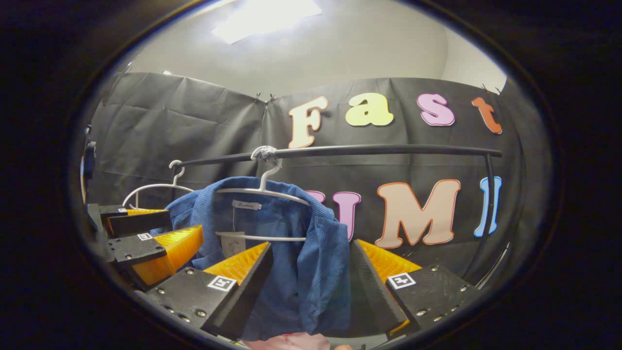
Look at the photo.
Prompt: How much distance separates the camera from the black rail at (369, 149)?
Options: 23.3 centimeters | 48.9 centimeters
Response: 23.3 centimeters

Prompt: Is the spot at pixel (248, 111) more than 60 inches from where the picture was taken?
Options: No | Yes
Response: No

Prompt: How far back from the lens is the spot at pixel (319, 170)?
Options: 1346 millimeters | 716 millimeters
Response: 716 millimeters

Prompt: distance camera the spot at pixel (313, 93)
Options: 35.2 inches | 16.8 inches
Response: 35.2 inches

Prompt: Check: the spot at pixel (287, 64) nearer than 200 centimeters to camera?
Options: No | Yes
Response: Yes

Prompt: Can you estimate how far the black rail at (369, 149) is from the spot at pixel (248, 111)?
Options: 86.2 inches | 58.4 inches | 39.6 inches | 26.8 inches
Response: 39.6 inches

